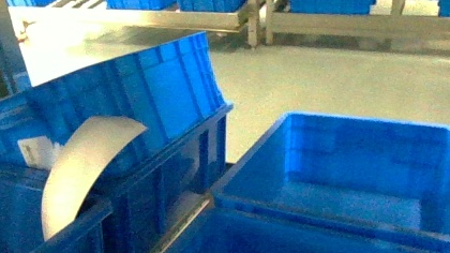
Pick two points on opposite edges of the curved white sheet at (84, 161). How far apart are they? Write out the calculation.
Actual size: about 16.8 cm
Edge pixels: (42, 215), (119, 117)
Size in the image = sqrt((119 - 42)^2 + (215 - 117)^2) = 125 px
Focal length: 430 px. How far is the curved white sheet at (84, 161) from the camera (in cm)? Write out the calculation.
Distance from the camera = focal length * actual size / size in the image = 430 * 16.8 / 125 = 57.8 cm
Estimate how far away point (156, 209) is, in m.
0.72
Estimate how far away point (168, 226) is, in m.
0.77
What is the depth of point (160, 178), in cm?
70.5
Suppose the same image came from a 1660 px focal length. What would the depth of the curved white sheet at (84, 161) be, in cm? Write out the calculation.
Distance from the camera = focal length * actual size / size in the image = 1660 * 16.8 / 125 = 223.1 cm
